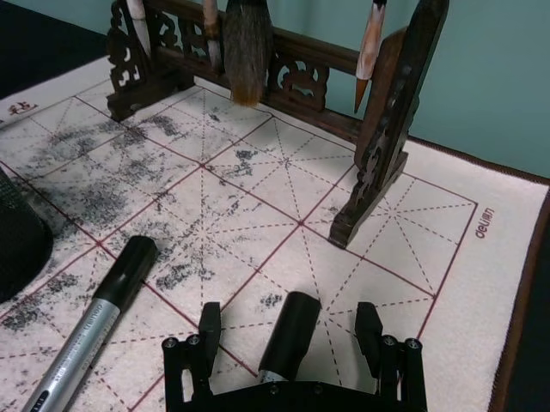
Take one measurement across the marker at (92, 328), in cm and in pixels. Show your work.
Real size ≈ 1.6 cm
Edge pixels: (80, 320), (106, 337)
Apparent size = √((106 − 80)² + (337 − 320)²) = 31 px
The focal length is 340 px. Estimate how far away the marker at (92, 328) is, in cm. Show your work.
Depth = focal length × real size ÷ apparent size = 340 × 1.6 ÷ 31 = 17.5 cm
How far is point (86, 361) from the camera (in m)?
0.171
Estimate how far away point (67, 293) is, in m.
0.206
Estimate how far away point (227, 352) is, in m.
0.183
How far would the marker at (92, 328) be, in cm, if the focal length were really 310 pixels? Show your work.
Depth = focal length × real size ÷ apparent size = 310 × 1.6 ÷ 31 = 16.0 cm
